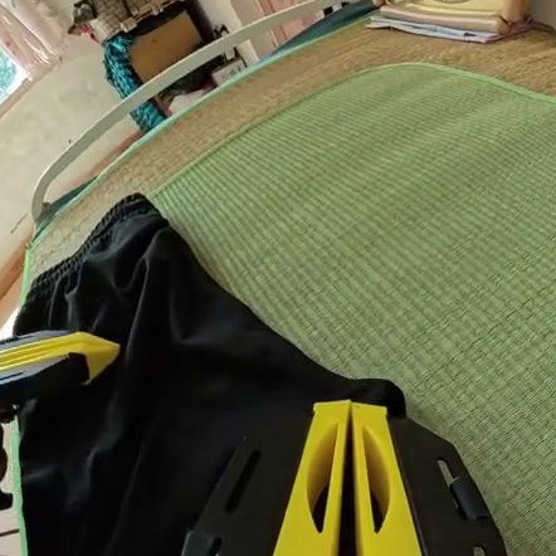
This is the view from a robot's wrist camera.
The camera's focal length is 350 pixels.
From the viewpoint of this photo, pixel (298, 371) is 0.17 m away.
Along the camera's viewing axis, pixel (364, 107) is 0.35 m out.
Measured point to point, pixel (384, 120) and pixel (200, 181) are 0.19 m apart.
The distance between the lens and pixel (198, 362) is 0.20 m.
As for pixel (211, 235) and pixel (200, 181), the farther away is pixel (200, 181).
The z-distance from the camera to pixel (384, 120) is 0.32 m.
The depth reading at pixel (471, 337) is 0.16 m.
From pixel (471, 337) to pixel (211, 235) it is 0.22 m.
